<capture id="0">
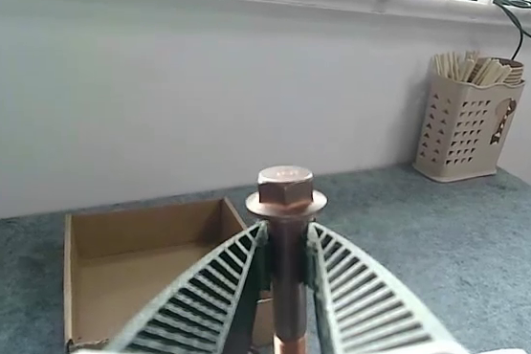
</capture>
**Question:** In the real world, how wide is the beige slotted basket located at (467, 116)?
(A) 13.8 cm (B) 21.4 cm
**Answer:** A

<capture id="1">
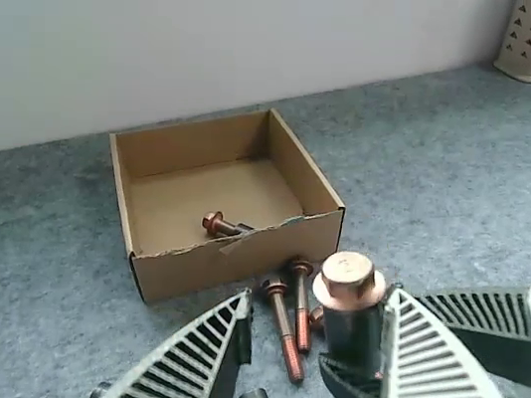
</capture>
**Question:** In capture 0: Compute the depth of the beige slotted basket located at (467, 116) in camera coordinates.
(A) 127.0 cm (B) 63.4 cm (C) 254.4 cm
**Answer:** B

